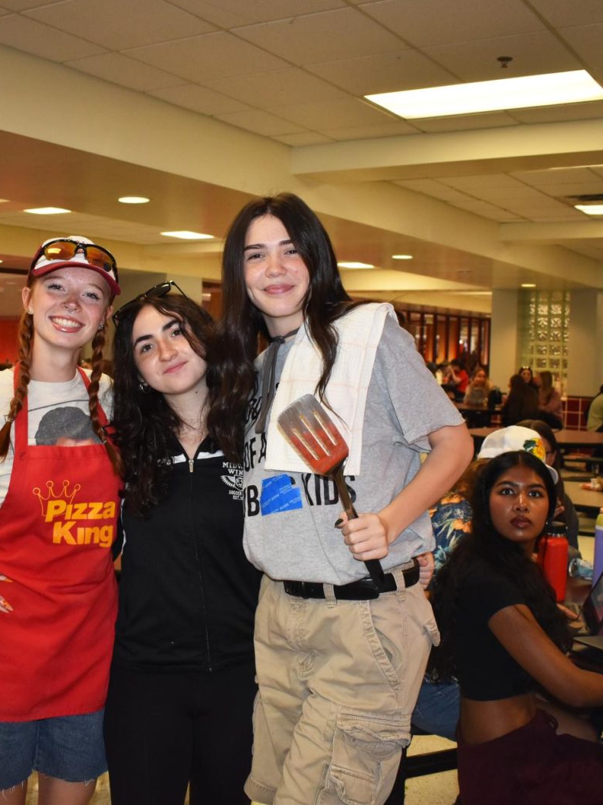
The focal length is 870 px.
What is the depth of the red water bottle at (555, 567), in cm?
302.9
